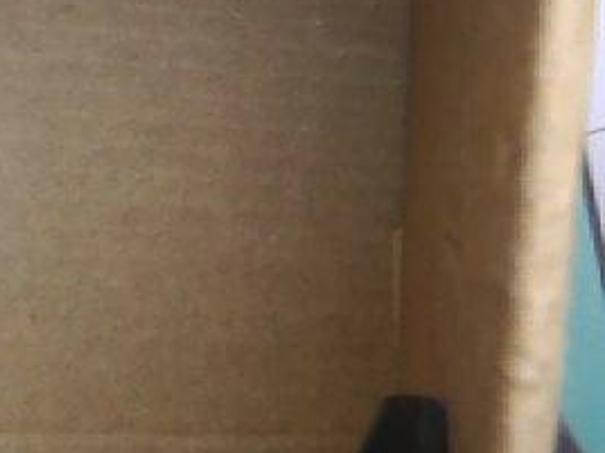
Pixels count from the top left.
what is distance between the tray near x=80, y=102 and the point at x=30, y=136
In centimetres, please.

Measured point to point, the tray near x=80, y=102 and the point at x=30, y=136 are 0.9 cm apart.

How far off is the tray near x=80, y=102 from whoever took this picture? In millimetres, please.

The tray near x=80, y=102 sits 182 mm from the camera.

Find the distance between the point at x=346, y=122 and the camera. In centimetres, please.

The estimated depth of the point at x=346, y=122 from the camera is 17.9 cm.

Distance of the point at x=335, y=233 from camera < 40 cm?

Yes

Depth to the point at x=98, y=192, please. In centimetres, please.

The z-distance from the camera to the point at x=98, y=192 is 18.3 cm.

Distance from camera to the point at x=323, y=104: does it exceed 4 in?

Yes

